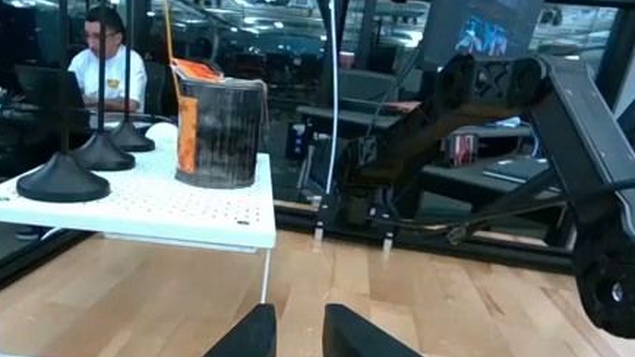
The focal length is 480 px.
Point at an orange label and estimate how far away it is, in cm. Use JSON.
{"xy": [188, 103], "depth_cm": 42.8}
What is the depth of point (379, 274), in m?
0.62
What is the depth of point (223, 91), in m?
0.42
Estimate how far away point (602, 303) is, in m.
0.29
